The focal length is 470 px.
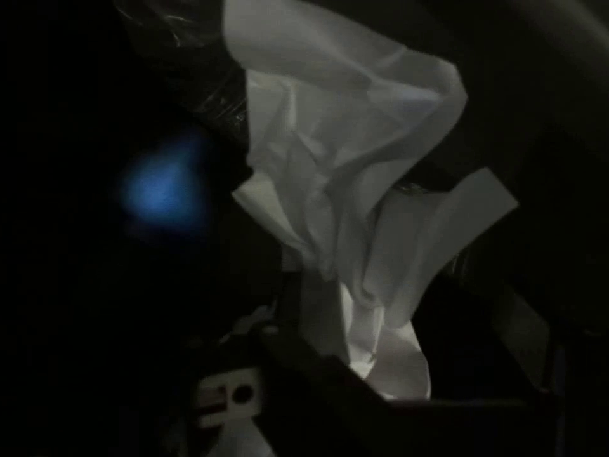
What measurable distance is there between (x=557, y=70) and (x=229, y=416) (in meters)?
0.100

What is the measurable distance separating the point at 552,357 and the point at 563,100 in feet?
0.268

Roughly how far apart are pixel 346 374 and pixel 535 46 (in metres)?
0.067

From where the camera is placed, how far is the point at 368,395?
0.290ft

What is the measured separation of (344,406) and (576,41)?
0.069 m

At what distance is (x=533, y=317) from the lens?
5.30 inches

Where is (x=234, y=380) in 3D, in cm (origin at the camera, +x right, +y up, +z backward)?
(-1.7, -3.7, -11.2)

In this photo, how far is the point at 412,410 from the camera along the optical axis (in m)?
0.091

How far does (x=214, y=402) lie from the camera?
0.111 m

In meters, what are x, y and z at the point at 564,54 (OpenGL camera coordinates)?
(0.036, 0.024, -0.063)

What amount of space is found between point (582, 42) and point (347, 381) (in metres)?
0.069

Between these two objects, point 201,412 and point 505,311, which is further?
point 505,311

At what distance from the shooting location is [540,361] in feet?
0.430

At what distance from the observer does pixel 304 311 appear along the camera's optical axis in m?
0.139

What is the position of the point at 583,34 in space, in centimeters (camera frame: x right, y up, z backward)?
(3.7, 2.6, -6.1)

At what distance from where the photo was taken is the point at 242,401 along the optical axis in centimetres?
11.5

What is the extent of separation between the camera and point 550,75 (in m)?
0.069

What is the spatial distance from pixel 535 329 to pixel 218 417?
91mm

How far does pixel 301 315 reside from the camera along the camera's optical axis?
5.44 inches
